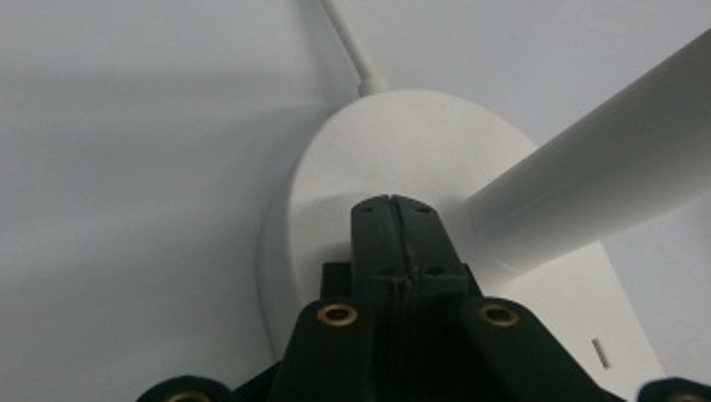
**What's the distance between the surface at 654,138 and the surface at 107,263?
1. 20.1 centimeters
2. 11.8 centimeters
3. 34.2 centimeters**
2. 11.8 centimeters

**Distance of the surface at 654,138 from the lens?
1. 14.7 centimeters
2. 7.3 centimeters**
2. 7.3 centimeters

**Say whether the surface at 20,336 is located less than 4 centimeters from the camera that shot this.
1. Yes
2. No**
2. No

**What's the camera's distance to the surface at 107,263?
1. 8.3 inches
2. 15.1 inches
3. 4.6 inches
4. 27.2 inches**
3. 4.6 inches

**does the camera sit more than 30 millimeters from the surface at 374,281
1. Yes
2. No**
1. Yes

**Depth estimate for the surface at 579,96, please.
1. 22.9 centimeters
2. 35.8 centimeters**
1. 22.9 centimeters

